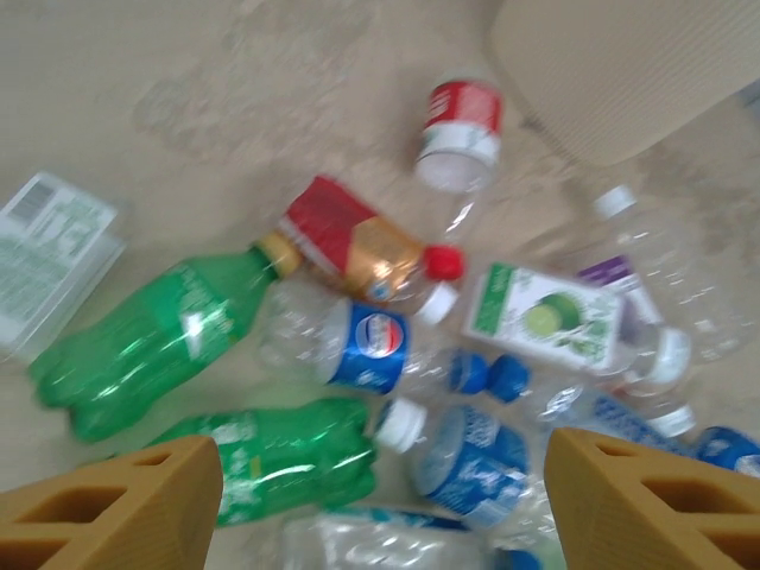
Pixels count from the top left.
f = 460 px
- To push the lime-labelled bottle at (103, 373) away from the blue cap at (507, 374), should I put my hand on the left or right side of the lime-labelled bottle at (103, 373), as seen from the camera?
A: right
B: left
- A: right
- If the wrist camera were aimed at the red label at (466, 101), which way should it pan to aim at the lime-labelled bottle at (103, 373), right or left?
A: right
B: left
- B: left
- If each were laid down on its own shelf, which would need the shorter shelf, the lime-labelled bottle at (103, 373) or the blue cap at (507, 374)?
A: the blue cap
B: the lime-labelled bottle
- A: the blue cap
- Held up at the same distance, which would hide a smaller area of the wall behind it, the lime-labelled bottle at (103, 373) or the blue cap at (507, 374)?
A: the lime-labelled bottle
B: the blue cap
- B: the blue cap
